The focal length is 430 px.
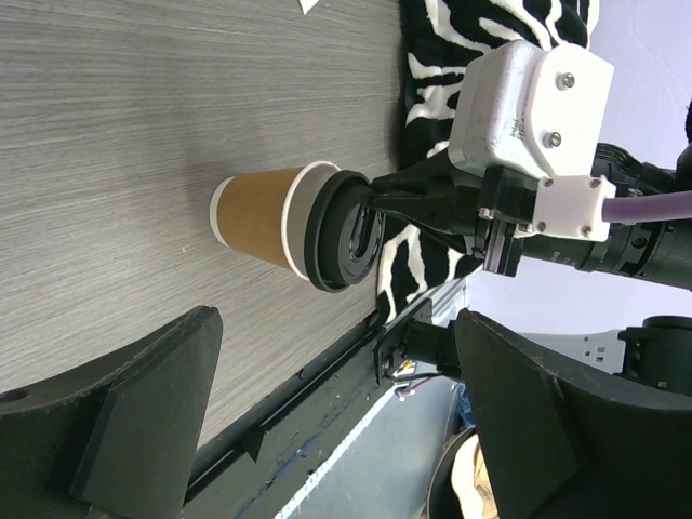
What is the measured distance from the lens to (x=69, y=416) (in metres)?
0.065

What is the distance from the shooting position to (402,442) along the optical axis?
76.2 centimetres

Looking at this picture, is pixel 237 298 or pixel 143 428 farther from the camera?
pixel 237 298

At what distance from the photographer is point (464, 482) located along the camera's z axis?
94.0cm

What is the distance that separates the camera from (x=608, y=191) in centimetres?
12.9

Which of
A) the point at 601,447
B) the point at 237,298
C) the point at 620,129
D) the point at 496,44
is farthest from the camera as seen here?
the point at 620,129

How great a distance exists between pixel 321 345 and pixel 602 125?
24.27 inches

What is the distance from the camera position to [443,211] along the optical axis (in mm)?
221

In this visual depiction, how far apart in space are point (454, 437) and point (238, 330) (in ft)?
2.595

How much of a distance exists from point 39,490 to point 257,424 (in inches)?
16.03

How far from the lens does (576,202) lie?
12.6 centimetres

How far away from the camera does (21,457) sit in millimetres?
56

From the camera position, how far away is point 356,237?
0.981ft

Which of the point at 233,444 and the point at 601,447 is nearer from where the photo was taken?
the point at 601,447

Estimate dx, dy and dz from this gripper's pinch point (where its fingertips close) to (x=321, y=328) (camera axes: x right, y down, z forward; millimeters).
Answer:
(-27, 60, 349)

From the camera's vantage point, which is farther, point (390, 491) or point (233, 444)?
point (390, 491)

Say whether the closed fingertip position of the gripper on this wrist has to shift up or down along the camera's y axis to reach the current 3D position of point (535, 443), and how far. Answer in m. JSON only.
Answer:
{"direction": "down", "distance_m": 0.019}

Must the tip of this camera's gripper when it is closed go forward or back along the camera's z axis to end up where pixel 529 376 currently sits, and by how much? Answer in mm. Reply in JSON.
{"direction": "back", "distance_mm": 60}

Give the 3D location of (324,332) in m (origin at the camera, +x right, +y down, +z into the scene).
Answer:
(-0.027, 0.084, 0.507)

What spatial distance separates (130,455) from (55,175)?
0.222 m

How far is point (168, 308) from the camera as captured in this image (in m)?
0.320

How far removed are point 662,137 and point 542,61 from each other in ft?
2.375

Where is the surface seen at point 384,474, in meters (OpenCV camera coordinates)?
(0.063, 0.357, 0.709)

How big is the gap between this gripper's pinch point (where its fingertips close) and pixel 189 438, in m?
0.060

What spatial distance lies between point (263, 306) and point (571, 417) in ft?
1.173

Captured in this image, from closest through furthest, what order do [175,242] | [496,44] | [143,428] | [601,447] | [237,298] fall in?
1. [601,447]
2. [143,428]
3. [175,242]
4. [237,298]
5. [496,44]

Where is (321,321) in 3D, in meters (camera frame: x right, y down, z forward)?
(-0.030, 0.070, 0.497)
